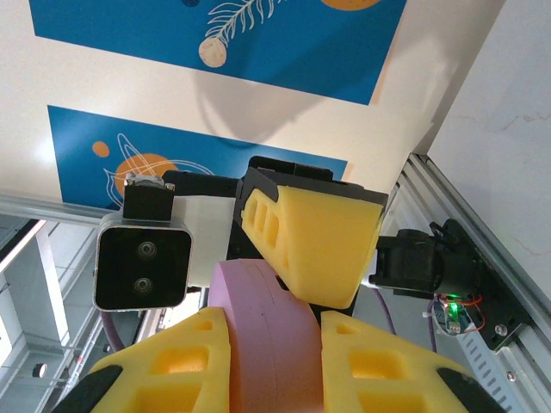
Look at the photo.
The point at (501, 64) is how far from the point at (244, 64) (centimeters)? Roughly 40.9cm.
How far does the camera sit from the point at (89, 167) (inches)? Roughly 28.5in.
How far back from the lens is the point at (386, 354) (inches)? Roughly 2.8in.
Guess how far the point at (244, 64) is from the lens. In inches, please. Roughly 24.0in.
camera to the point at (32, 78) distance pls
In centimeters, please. Roughly 62.2cm.
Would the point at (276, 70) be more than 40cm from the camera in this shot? Yep.
